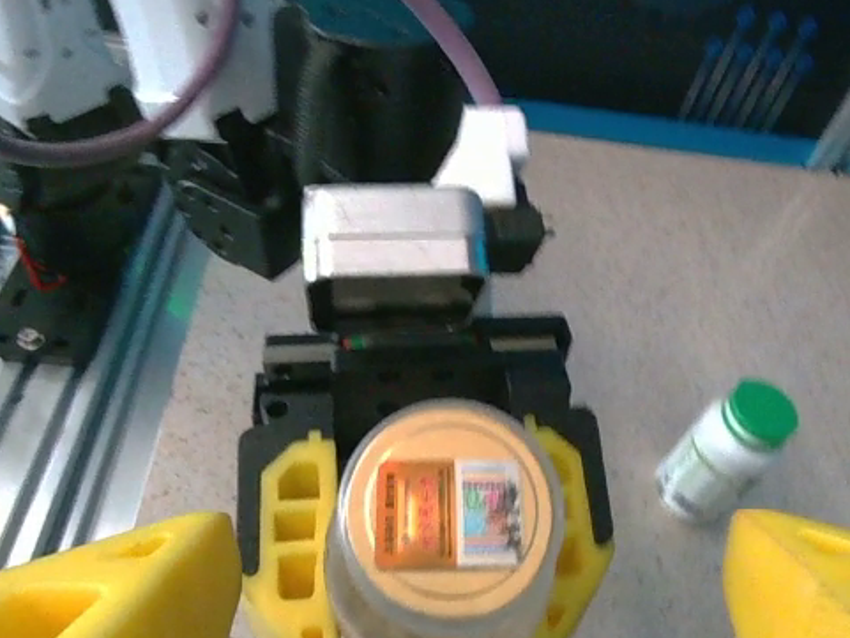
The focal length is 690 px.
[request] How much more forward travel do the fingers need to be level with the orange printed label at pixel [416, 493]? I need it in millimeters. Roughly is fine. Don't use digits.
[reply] twenty-five millimetres
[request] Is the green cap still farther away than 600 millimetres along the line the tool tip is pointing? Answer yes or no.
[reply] no
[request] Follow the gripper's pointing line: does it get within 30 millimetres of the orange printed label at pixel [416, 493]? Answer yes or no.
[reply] yes
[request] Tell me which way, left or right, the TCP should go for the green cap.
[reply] right
